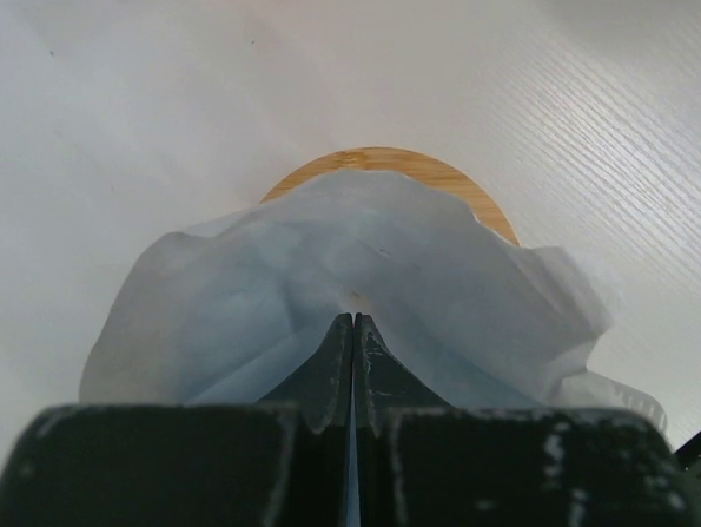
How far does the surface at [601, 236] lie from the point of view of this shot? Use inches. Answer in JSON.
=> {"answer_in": 12}
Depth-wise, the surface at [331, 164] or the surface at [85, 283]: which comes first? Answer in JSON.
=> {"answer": "surface at [331, 164]"}
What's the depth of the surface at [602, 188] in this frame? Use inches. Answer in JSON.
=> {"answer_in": 12}
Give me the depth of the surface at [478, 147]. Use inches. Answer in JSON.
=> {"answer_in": 12}
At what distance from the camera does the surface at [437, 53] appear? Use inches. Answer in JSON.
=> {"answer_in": 12}
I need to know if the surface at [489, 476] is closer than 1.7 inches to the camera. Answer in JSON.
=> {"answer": true}
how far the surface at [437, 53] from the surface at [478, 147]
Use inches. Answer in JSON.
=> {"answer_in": 3}
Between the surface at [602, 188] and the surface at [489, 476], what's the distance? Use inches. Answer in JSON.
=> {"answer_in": 12}
